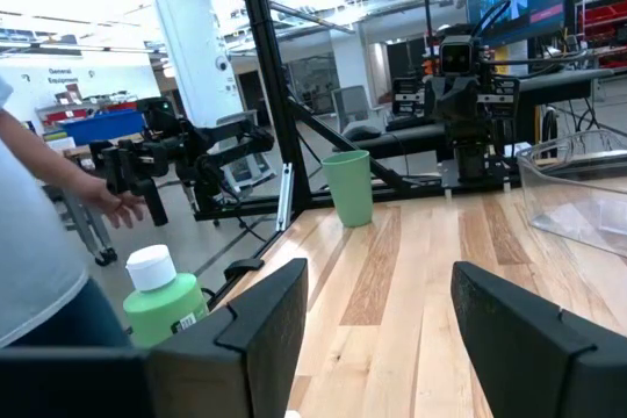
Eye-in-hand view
What's the straight-line gap from fingertip to the bigger green bottle at pixel (164, 305)? Answer in centimetres.

19 centimeters

Estimate how far the white bottle cap at pixel (151, 267) sits to the left or right of the gripper tips. Answer in centimetres.

14 centimeters left

If the gripper moves 9 centimeters in the direction it points, is it still short of the white bottle cap at pixel (151, 267), or not?

Yes

